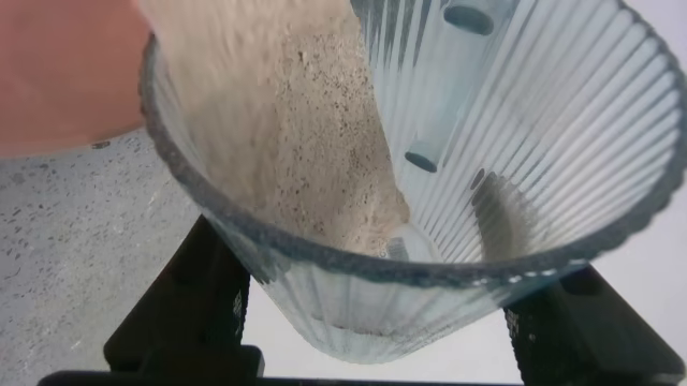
Relative to the camera, the surface at x=586, y=369 sits at a depth of 7 cm.
The distance between the camera and the pink bowl seen at x=64, y=74 comes out to 8 cm.
Relative to the surface at x=177, y=320, the surface at x=48, y=309 is further back by 16 cm.
The z-distance from the camera to the surface at x=53, y=242 is 19 cm.
Looking through the camera, the surface at x=48, y=282 is about 21 cm away.
Comparing how far the surface at x=204, y=313 and the surface at x=171, y=204 are from the camera, the farther is the surface at x=171, y=204.
